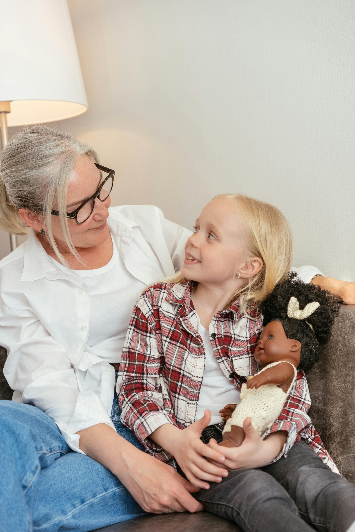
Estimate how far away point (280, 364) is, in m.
0.906
